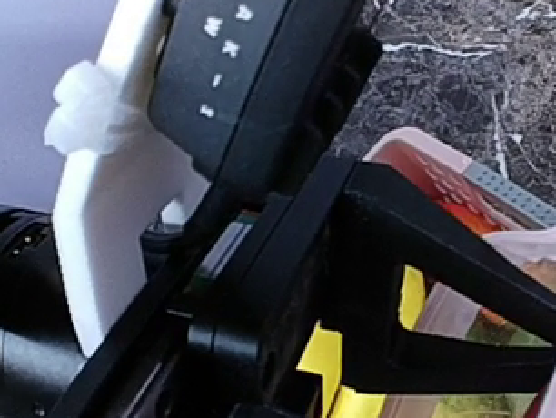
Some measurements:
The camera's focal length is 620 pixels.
What distance separates point column 529, row 53 from the camera (inches)?
17.5
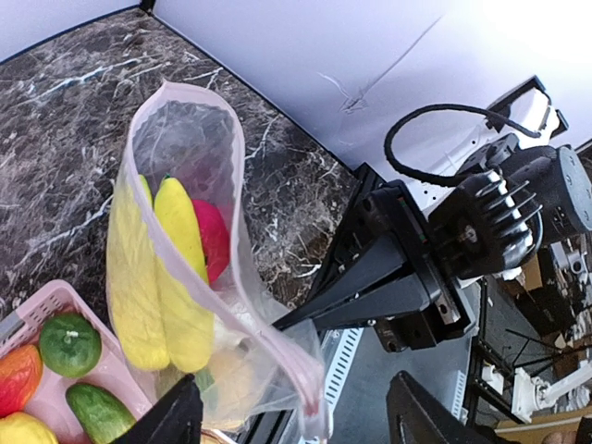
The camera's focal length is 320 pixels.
What distance separates point column 36, row 209 from the camera (inches)?
13.2
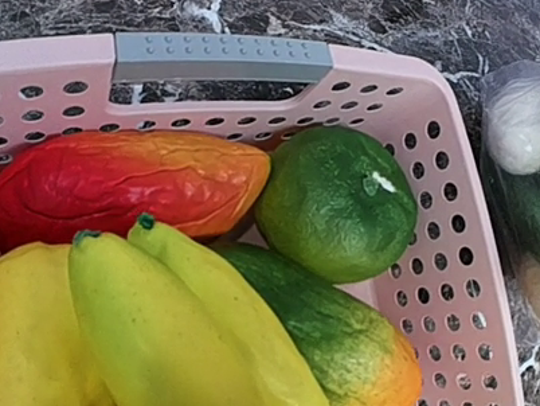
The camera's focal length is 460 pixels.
What distance separates point column 468, row 262 from the camera (inches)?
7.6
